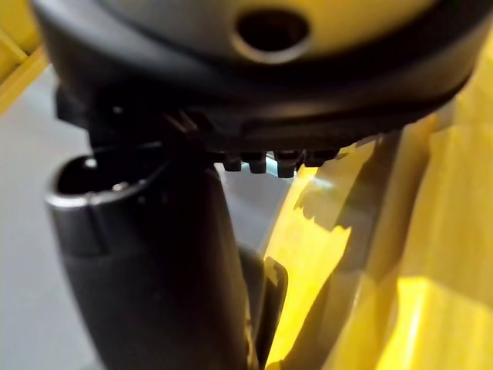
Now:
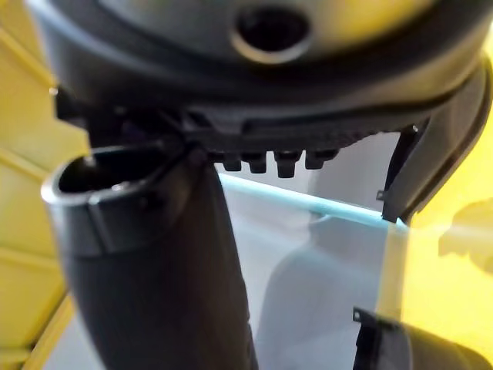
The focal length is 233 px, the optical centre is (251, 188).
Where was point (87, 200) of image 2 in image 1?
on the gripper
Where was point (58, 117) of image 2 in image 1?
on the gripper
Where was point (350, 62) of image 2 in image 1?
on the gripper
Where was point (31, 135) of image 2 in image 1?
out of view
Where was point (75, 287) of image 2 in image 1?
on the gripper
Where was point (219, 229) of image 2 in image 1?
on the gripper
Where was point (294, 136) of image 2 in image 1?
on the gripper
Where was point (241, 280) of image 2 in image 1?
on the gripper
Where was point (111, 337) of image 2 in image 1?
on the gripper
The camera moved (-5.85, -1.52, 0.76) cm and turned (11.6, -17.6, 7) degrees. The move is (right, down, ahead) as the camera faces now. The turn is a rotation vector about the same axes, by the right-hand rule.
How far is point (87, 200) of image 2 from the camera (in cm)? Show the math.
Same point in image 1: it moves with the camera, so can't triangulate
Depth ≈ 4.4 cm
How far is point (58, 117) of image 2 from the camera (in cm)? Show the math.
Same point in image 1: it moves with the camera, so can't triangulate
Depth ≈ 5.6 cm
